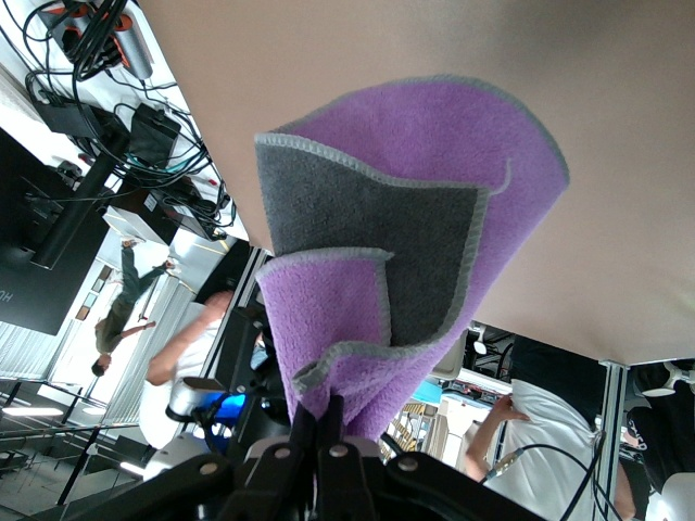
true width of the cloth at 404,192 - 111 mm.
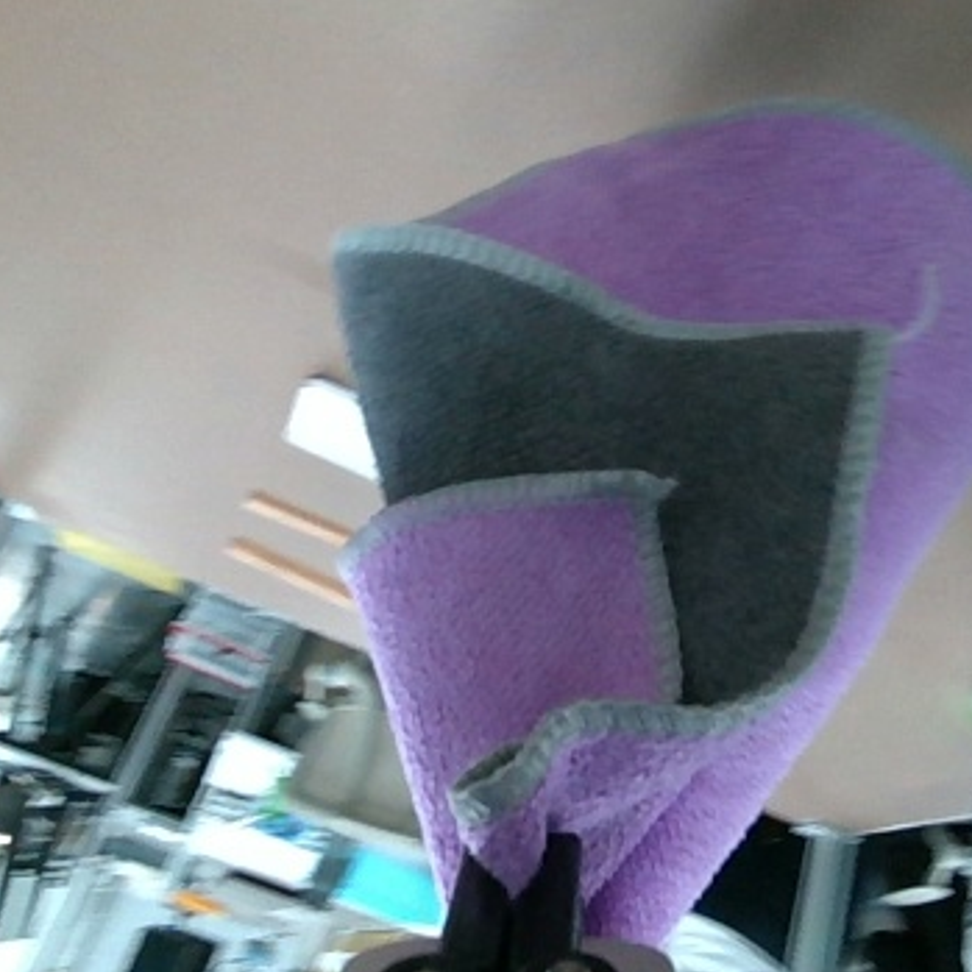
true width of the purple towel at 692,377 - 113 mm.
